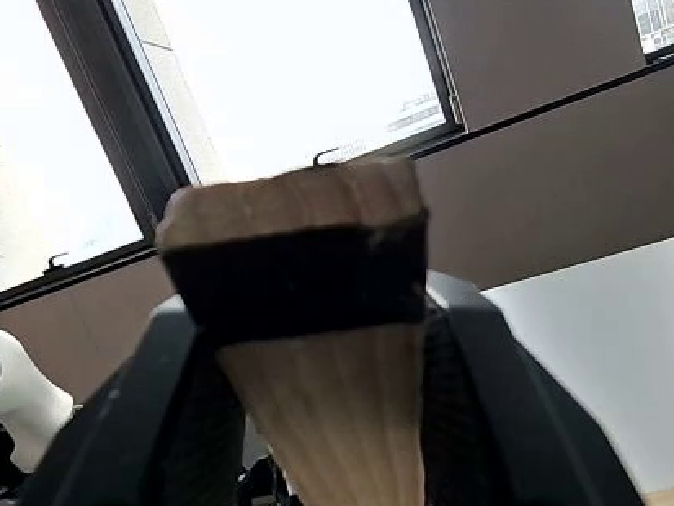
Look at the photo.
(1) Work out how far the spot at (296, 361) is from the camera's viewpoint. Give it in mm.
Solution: 75
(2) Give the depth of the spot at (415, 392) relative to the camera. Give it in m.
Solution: 0.082
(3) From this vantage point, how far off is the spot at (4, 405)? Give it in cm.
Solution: 32.2
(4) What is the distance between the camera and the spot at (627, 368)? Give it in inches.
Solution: 20.4
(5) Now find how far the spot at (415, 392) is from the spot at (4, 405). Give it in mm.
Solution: 339
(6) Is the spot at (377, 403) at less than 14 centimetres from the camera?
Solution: yes
